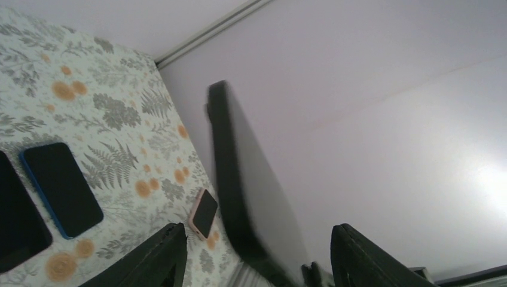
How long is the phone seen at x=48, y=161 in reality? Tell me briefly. About 14.4 cm.
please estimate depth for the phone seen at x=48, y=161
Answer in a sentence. That's 38.8 cm.
